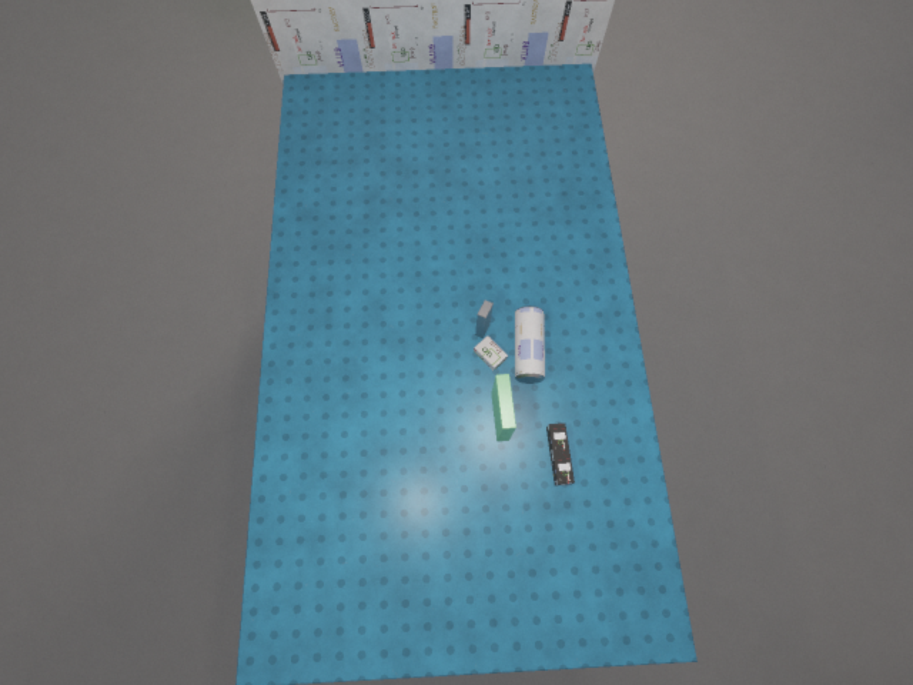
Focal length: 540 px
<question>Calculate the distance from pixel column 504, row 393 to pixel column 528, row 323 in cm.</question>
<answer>16.9</answer>
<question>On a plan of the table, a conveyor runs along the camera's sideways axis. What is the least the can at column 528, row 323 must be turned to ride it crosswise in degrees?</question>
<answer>2</answer>
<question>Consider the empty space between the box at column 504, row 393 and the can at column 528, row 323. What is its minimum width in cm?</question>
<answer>2.8</answer>
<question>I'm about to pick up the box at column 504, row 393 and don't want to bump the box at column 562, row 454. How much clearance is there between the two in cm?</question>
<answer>6.8</answer>
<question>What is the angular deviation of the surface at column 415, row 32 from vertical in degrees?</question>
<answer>0</answer>
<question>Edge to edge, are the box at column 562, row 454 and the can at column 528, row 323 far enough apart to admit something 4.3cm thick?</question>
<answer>yes</answer>
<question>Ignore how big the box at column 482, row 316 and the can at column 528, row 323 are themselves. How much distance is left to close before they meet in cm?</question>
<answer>4.5</answer>
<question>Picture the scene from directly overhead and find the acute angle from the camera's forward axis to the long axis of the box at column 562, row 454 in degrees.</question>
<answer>5</answer>
